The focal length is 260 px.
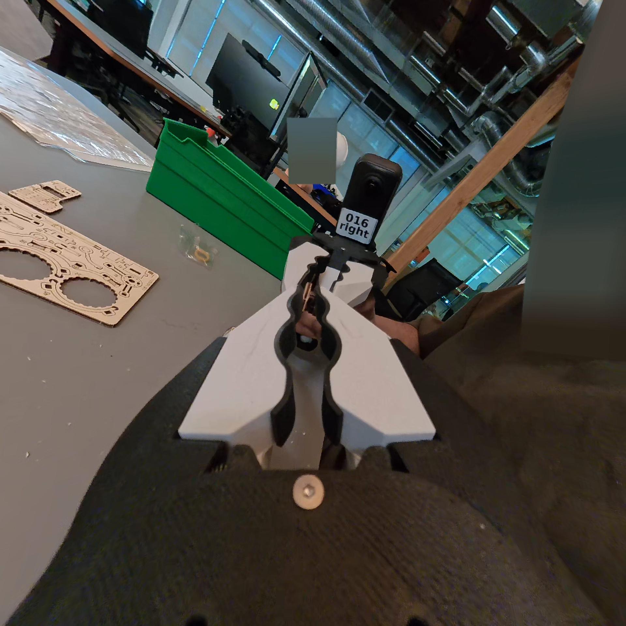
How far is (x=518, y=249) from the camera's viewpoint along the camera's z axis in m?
4.727

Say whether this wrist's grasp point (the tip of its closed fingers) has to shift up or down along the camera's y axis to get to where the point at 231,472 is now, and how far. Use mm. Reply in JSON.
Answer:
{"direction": "down", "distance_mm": 47}

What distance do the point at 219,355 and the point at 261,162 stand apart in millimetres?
3521

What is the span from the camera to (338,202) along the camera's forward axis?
5.288ft

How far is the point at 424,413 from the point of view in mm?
69

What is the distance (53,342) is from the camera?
158 millimetres

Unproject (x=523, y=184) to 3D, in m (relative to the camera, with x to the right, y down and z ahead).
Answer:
(2.559, -1.570, 3.198)

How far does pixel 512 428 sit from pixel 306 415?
169 millimetres

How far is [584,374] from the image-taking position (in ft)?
0.657

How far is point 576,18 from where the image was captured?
1.627 meters

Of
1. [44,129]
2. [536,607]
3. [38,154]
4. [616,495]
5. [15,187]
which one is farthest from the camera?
[44,129]

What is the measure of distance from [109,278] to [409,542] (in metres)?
0.265

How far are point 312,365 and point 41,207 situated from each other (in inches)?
11.95

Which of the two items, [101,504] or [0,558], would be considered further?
[0,558]

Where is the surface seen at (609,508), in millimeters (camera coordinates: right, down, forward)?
(158, 104, 140)

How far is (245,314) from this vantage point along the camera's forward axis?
1.057 ft

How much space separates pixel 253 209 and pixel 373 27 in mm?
4885

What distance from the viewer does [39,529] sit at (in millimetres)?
105

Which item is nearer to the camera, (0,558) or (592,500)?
(0,558)

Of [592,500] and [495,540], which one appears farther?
[592,500]

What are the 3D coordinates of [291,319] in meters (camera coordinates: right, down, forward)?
(-0.009, 0.003, 0.105)

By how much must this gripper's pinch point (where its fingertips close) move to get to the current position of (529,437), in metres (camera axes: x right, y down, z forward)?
(0.155, 0.104, 0.036)

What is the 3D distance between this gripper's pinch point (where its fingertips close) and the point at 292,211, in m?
0.505

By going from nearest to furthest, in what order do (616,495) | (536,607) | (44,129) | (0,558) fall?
1. (536,607)
2. (0,558)
3. (616,495)
4. (44,129)

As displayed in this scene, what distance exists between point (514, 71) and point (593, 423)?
4.322m

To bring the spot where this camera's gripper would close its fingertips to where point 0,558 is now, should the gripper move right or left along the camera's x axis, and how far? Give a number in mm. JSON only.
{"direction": "left", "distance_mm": 113}

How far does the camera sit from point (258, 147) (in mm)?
2967
